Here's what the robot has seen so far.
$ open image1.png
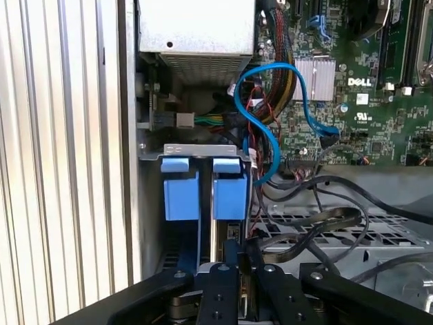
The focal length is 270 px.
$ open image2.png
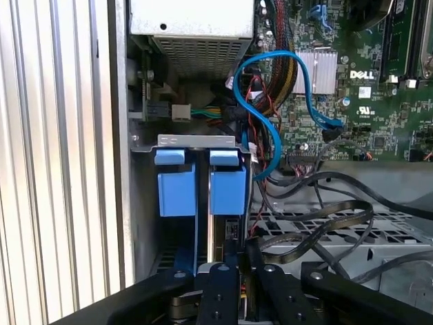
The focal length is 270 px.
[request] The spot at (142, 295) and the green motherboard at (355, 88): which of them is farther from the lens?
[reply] The green motherboard at (355, 88)
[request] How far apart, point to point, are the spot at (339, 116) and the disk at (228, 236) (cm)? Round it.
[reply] About 20 centimeters
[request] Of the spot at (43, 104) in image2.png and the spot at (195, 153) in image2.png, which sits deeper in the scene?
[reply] The spot at (43, 104) in image2.png
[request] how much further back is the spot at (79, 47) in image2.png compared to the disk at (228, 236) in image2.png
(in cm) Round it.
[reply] About 12 centimeters
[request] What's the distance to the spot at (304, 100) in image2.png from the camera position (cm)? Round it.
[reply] About 29 centimeters
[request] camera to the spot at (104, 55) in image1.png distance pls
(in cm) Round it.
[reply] About 30 centimeters
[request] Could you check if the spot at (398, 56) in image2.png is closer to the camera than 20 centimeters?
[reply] Nope
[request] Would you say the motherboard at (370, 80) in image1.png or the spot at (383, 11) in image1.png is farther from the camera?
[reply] The motherboard at (370, 80) in image1.png
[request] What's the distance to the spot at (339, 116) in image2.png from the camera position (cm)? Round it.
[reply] About 29 centimeters
